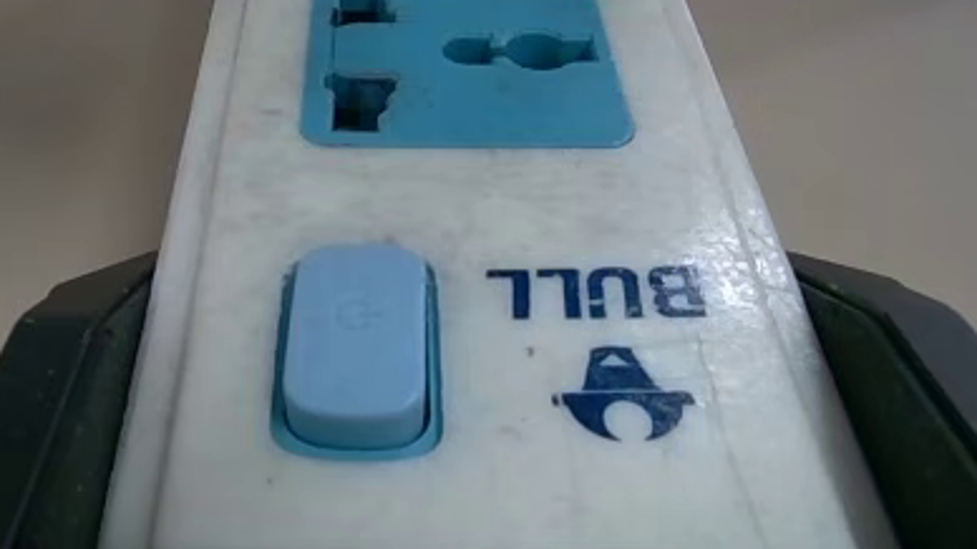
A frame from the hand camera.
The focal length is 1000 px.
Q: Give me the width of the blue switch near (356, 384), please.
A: 1.1 centimetres
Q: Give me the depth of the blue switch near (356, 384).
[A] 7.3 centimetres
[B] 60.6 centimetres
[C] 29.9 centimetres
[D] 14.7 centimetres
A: A
